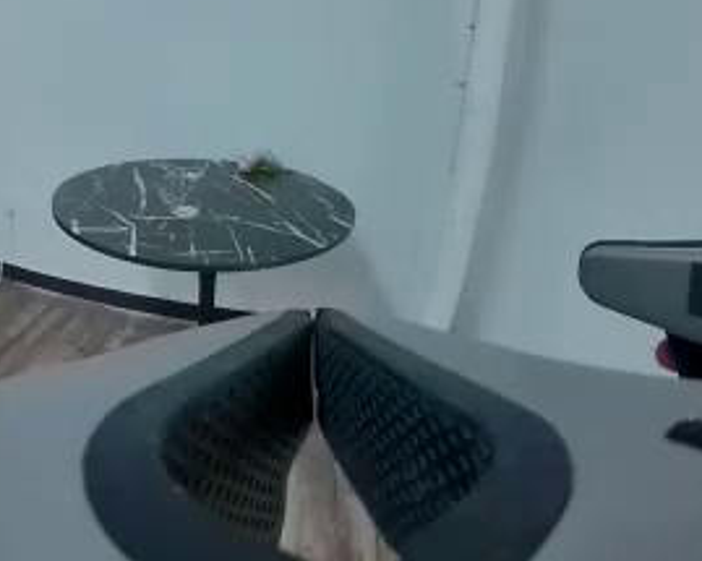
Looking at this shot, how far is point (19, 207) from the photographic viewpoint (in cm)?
147.2

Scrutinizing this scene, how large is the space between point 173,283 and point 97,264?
0.37m

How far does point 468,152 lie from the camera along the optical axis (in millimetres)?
983

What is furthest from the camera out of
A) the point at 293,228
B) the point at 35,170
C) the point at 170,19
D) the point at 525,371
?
the point at 35,170

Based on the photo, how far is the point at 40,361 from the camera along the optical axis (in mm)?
1343

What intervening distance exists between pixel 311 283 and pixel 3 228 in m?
1.50

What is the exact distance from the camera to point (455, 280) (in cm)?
117.1

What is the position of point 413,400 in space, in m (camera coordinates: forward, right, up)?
(0.087, 0.013, -0.025)

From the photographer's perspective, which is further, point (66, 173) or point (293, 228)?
point (66, 173)

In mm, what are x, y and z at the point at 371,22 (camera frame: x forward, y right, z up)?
(1240, 97, 936)

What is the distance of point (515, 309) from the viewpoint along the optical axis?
47.57 inches

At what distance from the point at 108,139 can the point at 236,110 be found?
56.3cm

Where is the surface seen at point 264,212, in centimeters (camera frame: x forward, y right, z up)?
(102.2, -22.6, 17.1)

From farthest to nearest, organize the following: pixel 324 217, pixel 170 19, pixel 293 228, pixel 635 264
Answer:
pixel 170 19 → pixel 324 217 → pixel 293 228 → pixel 635 264

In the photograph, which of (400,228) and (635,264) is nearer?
(635,264)

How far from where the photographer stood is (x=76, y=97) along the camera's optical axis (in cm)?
125.8

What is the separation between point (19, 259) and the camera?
1601 mm

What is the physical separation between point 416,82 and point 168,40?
99.1 centimetres

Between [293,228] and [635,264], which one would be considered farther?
[293,228]

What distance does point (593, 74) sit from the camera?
2.581 feet

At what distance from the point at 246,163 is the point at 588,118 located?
3.514 feet

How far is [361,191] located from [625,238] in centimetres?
99.2

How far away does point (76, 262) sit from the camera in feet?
5.32
